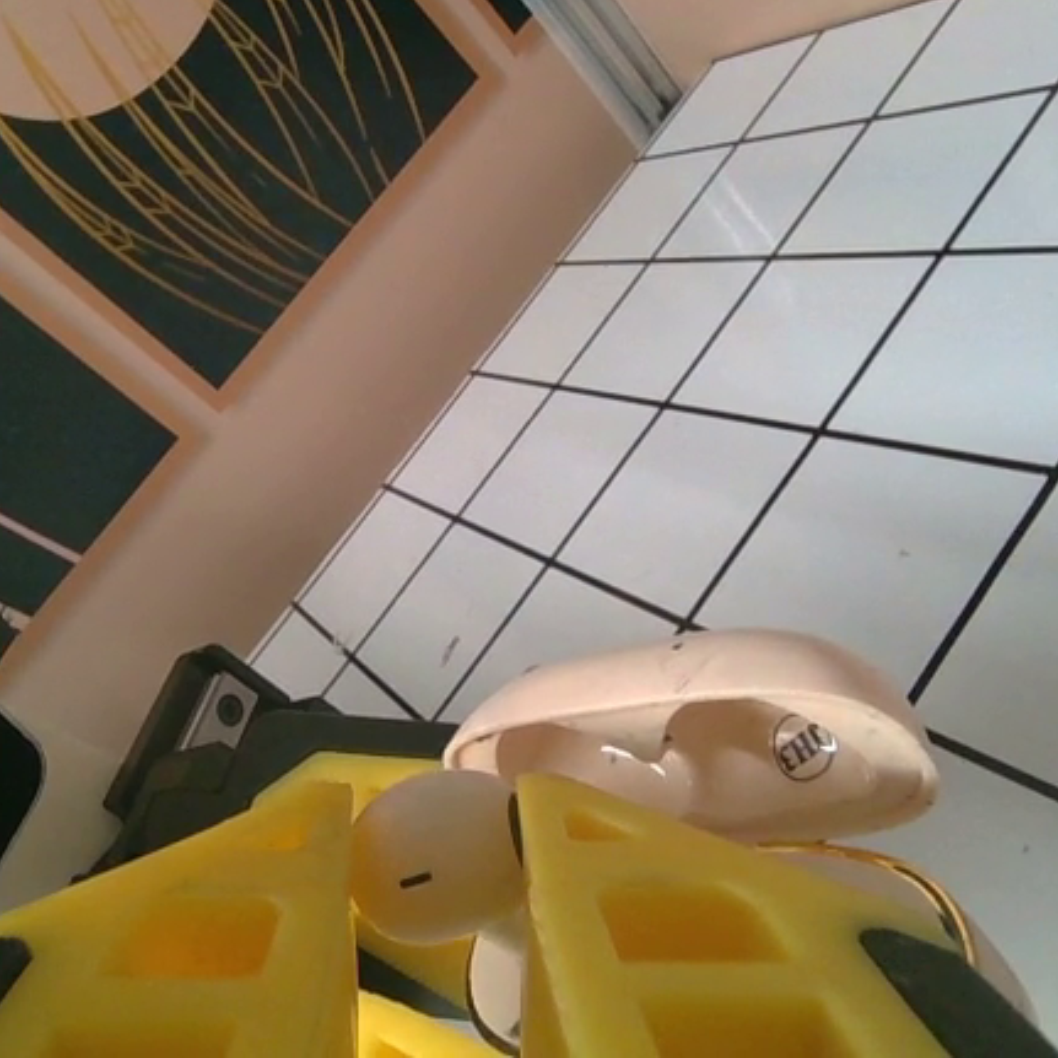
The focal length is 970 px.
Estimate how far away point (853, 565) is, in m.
0.354
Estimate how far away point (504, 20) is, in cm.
72.8
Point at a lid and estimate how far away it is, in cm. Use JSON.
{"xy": [767, 737], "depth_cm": 9.6}
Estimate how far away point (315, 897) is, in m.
0.068
